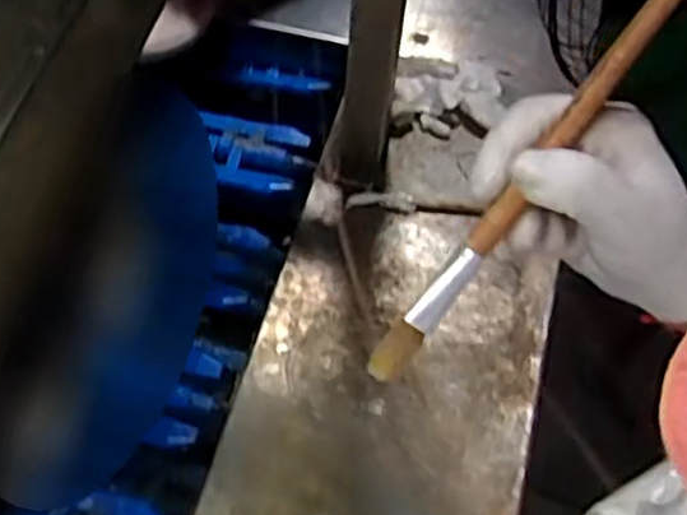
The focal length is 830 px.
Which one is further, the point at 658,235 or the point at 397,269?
the point at 397,269

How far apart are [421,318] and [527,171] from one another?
0.074 meters

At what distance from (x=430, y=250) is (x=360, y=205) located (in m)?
0.079

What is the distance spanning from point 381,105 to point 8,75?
0.466 meters

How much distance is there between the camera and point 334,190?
807mm

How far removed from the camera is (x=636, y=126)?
0.349 meters

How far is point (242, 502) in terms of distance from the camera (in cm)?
64.6

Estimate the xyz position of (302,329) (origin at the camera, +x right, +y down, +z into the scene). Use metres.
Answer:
(-0.036, 0.063, 0.731)

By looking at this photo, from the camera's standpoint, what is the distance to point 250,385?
27.52 inches

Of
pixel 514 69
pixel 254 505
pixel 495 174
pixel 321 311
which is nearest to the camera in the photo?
pixel 495 174

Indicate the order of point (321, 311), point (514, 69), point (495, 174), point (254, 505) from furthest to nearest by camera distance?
point (514, 69)
point (321, 311)
point (254, 505)
point (495, 174)

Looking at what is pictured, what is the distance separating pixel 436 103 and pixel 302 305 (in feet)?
0.821

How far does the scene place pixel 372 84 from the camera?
2.500 feet

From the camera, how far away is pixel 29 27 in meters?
0.375

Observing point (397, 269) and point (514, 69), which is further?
point (514, 69)

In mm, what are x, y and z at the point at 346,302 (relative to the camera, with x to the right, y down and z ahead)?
(2, 40, 746)

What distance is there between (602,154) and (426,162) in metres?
0.478

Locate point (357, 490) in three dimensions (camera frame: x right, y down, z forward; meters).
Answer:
(0.010, 0.183, 0.659)

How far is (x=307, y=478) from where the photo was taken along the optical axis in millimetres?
659

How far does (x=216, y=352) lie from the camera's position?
98.4 cm

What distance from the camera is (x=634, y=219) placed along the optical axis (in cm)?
34.1

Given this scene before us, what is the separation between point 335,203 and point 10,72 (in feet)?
1.509

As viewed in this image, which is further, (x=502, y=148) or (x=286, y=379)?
(x=286, y=379)
